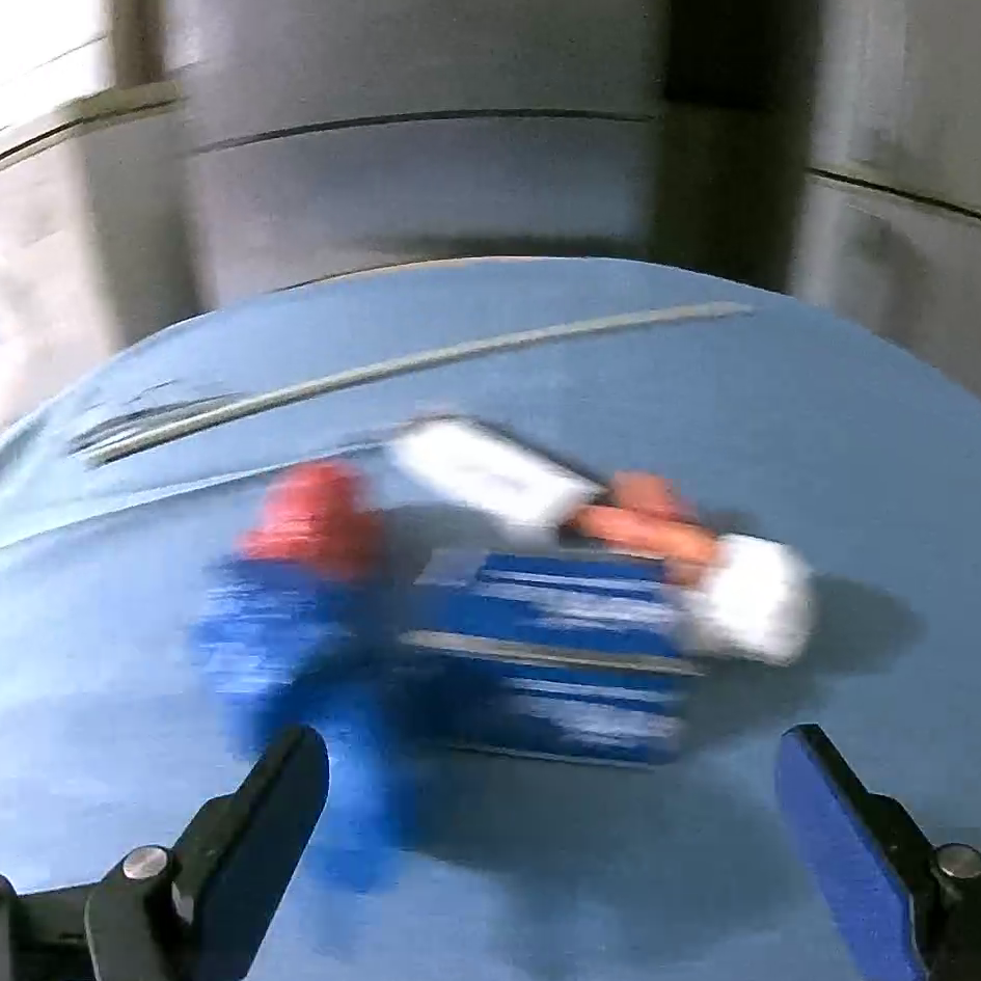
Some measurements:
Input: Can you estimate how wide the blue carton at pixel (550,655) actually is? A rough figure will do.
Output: 10 cm
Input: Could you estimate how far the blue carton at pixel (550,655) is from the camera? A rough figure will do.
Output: 21 cm
